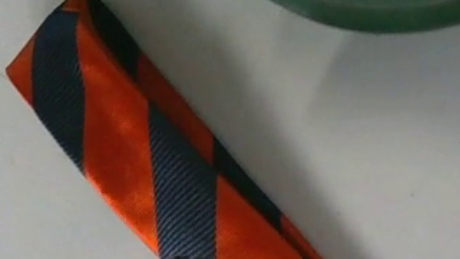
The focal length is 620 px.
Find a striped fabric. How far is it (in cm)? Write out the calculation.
Position in the image: (128, 129)
Edge pixels: (159, 255), (250, 178)
Size in pixels = sqrt((250 - 159)**2 + (255 - 178)**2) = 119 px
True size ~ 3.4 cm
Depth = focal length * true size / size in pixels = 620 * 3.4 / 119 = 17.7 cm
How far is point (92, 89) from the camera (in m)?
0.176
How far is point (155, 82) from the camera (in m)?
0.181
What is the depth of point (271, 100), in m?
0.171
